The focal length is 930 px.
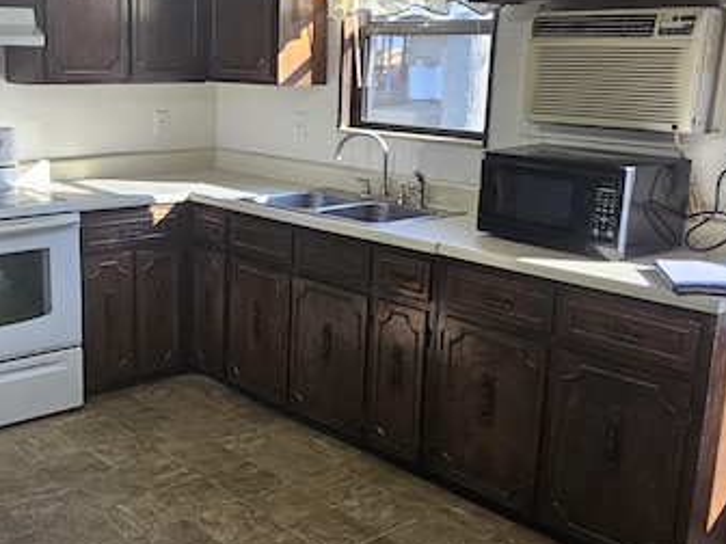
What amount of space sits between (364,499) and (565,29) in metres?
1.71

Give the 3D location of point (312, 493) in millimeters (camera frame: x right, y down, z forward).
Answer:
(-179, 760, 3240)

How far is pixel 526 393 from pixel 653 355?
44cm

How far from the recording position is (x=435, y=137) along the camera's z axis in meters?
3.85

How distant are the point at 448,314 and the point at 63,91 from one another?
85.5 inches

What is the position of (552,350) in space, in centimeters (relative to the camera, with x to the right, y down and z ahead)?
(55, 23, 289)

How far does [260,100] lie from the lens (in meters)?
4.53

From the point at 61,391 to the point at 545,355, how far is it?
1.98m

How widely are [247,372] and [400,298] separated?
3.26 feet

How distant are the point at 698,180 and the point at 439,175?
1054 mm

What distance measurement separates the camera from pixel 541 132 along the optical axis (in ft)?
11.2

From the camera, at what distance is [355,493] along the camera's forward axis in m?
3.26

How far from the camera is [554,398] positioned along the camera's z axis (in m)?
2.92

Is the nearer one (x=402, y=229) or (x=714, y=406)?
(x=714, y=406)

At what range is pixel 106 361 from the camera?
394 cm

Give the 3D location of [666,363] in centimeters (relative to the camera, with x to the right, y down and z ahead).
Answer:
(80, 24, 265)

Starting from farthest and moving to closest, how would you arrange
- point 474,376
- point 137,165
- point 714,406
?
point 137,165
point 474,376
point 714,406

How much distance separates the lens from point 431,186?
3.86 metres

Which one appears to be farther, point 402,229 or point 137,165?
point 137,165

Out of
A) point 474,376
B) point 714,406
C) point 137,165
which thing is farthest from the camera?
point 137,165

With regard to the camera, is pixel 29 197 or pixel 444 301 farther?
pixel 29 197

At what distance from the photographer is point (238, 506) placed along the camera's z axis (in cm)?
311

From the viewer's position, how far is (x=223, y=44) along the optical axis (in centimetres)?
421
